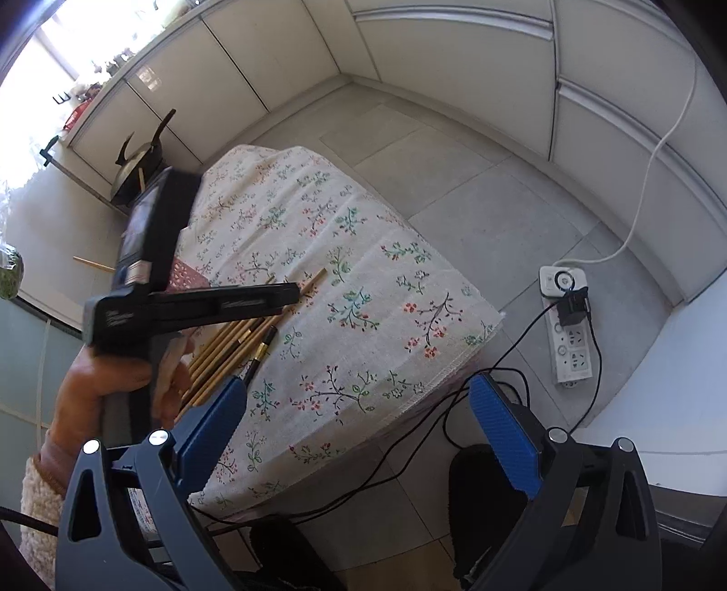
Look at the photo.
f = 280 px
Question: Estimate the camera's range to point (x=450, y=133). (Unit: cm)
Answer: 71.7 centimetres

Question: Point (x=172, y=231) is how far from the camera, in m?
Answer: 0.142 metres

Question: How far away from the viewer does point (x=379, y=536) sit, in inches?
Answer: 14.8 inches

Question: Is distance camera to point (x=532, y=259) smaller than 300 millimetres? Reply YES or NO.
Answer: NO

